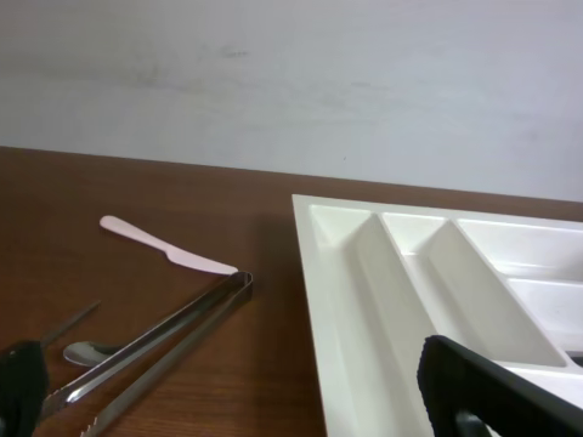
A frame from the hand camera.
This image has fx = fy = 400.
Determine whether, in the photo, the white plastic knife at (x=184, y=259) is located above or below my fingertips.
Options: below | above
above
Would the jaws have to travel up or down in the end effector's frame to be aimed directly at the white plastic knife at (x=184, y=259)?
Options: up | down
down
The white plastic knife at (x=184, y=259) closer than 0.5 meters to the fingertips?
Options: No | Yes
Yes
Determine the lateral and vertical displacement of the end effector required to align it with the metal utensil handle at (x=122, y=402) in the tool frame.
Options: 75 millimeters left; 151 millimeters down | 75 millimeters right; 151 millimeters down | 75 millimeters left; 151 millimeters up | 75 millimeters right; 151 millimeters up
75 millimeters left; 151 millimeters down
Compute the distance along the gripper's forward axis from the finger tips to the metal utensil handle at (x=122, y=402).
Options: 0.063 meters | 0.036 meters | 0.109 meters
0.109 meters
